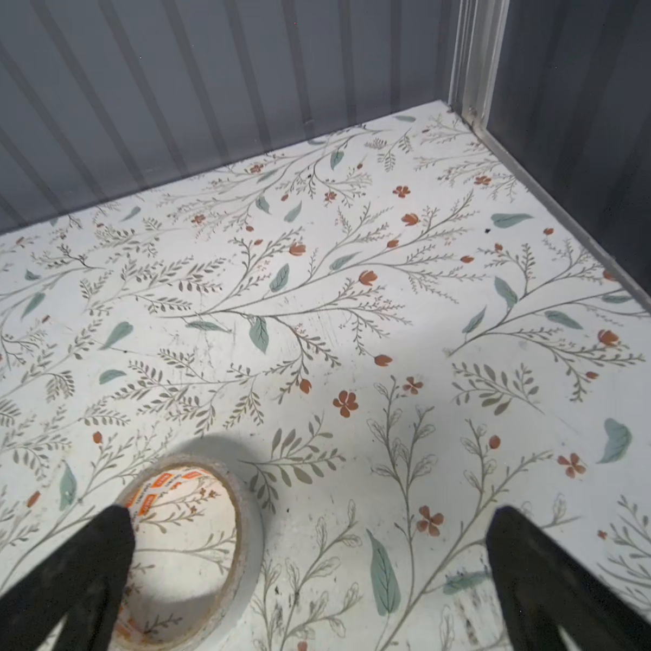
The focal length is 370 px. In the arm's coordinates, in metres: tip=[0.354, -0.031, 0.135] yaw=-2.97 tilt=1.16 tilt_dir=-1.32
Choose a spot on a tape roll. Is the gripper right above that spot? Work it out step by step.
Tape roll: pixel (190, 491)
Where the gripper would land: (347, 582)
Error right in the image ≈ -0.097 m
Error up in the image ≈ 0.047 m
Image right, in the arm's axes = (cos(yaw), sin(yaw)) = (cos(-2.97), sin(-2.97)) = (-0.985, -0.171)
Image up, in the arm's axes = (-sin(yaw), cos(yaw)) = (0.171, -0.985)
Move = error right × image right + error up × image up = -0.097 × (-0.985, -0.171) + 0.047 × (0.171, -0.985) = (0.104, -0.030) m
Target = tip + move = (0.354, -0.031) + (0.104, -0.030) = (0.458, -0.061) m
Distance to move = √(0.104² + (-0.030)²) = 0.108 m
Lined up (within 0.02 m)? 0.108 ≥ 0.02, so no
